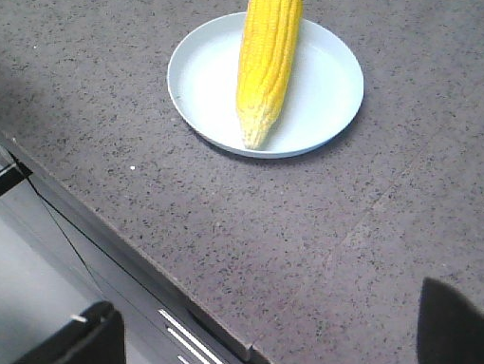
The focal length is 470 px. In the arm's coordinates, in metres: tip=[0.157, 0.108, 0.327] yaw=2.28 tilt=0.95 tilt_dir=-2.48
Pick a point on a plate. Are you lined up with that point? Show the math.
Plate: pixel (324, 95)
Going straight down, the gripper lands: below the image
Gap right in the image ≈ 0.065 m
Gap up in the image ≈ 0.301 m
Image right, in the arm's axes = (cos(yaw), sin(yaw)) = (cos(2.28), sin(2.28)) = (-0.651, 0.759)
Image up, in the arm's axes = (-sin(yaw), cos(yaw)) = (-0.759, -0.651)
Move = gap right × image right + gap up × image up = 0.065 × (-0.651, 0.759) + 0.301 × (-0.759, -0.651) = (-0.271, -0.147) m
Goal = tip + move = (0.157, 0.108) + (-0.271, -0.147) = (-0.114, -0.039) m
Distance to move = √((-0.271)² + (-0.147)²) = 0.308 m
Lined up (within 0.02 m)? 0.308 ≥ 0.02, so no
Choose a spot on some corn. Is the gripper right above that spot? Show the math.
Corn: pixel (267, 50)
Going straight down, the gripper lands: below the image
Gap right in the image ≈ 0.008 m
Gap up in the image ≈ 0.303 m
Image right, in the arm's axes = (cos(yaw), sin(yaw)) = (cos(2.28), sin(2.28)) = (-0.651, 0.759)
Image up, in the arm's axes = (-sin(yaw), cos(yaw)) = (-0.759, -0.651)
Move = gap right × image right + gap up × image up = 0.008 × (-0.651, 0.759) + 0.303 × (-0.759, -0.651) = (-0.235, -0.191) m
Goal = tip + move = (0.157, 0.108) + (-0.235, -0.191) = (-0.078, -0.083) m
Distance to move = √((-0.235)² + (-0.191)²) = 0.303 m
Lined up (within 0.02 m)? 0.303 ≥ 0.02, so no
